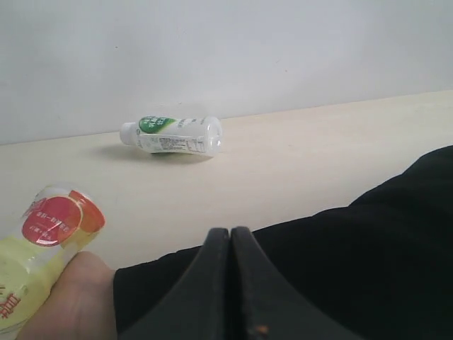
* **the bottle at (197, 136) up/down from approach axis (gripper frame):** 87 mm down.
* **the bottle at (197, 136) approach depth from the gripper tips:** 421 mm.
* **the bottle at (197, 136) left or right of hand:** Left.
